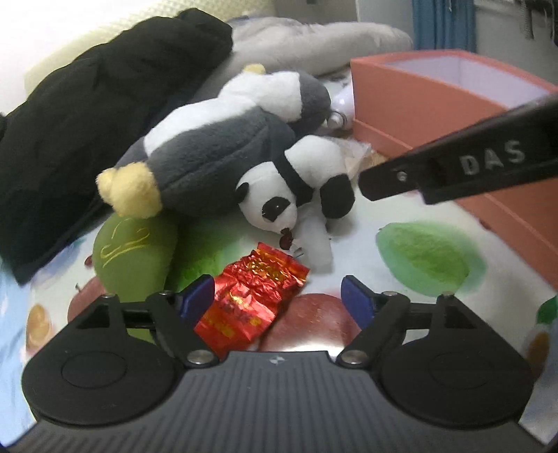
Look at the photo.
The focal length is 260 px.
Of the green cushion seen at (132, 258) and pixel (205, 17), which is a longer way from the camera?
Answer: Pixel (205, 17) is the more distant one.
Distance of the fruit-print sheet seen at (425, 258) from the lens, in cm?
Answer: Estimated at 19.6 cm.
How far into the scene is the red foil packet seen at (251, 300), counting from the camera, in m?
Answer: It's about 0.179 m away.
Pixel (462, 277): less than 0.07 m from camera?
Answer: no
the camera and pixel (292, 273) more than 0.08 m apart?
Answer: yes
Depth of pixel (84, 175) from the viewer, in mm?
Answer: Roughly 289 mm.
